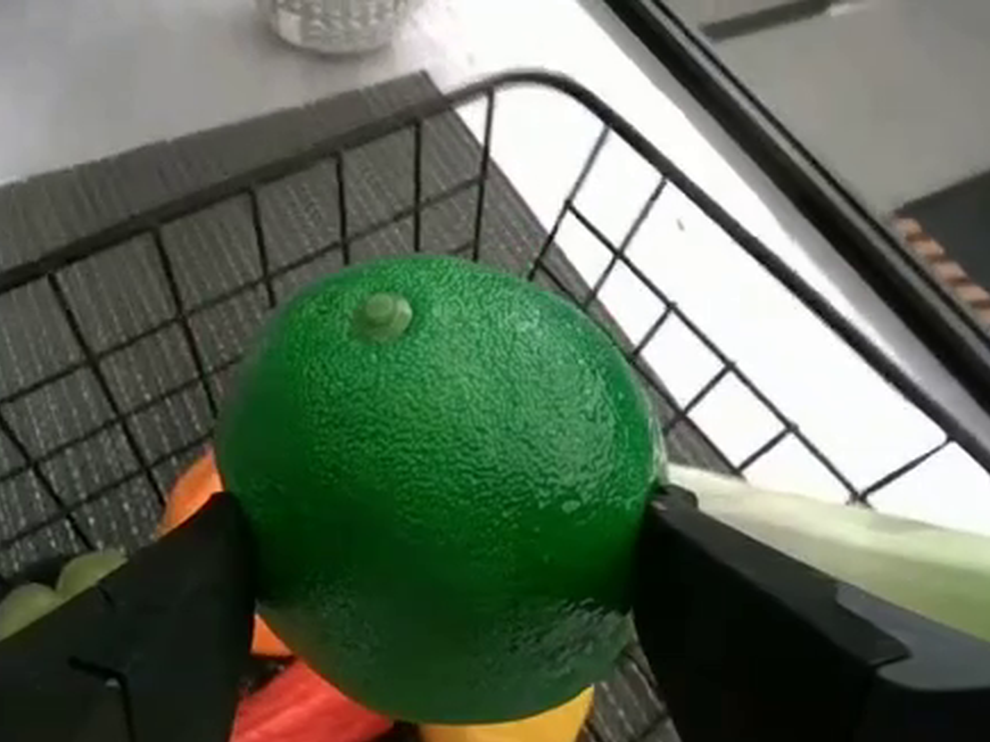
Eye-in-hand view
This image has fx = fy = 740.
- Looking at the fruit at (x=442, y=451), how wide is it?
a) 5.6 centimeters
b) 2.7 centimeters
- a
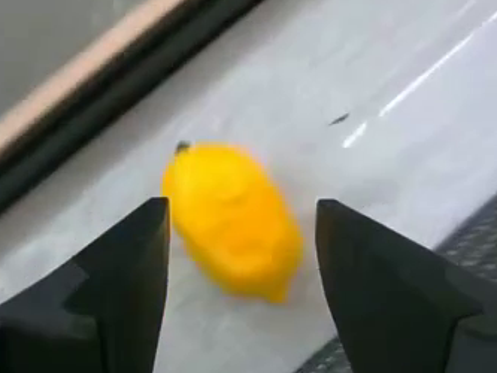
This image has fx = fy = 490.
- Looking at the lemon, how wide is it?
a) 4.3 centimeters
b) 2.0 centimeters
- a
